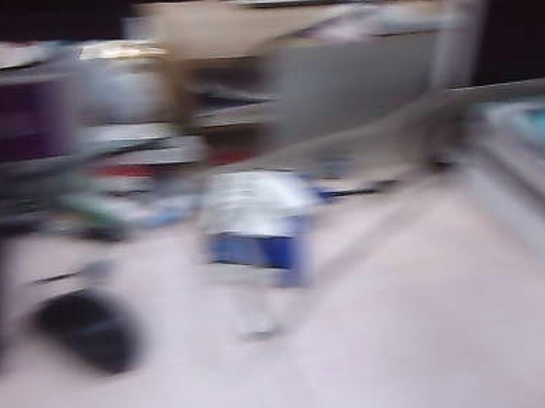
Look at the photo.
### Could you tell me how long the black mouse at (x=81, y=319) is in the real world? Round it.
9 centimetres

